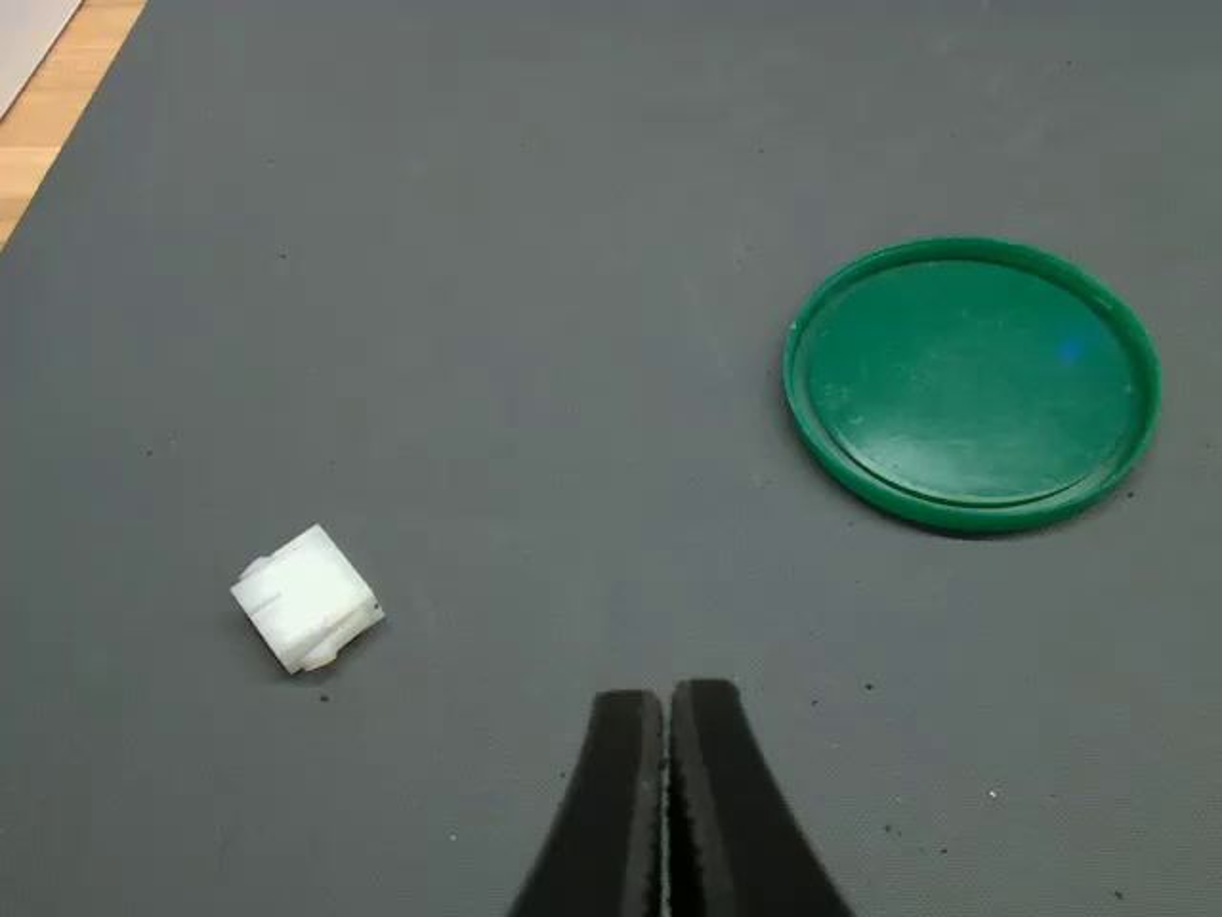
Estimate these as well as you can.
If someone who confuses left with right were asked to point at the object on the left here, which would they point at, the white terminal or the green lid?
The green lid.

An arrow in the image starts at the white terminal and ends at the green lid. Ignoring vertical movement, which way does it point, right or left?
Right.

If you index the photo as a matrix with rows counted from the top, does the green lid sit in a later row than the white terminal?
No.

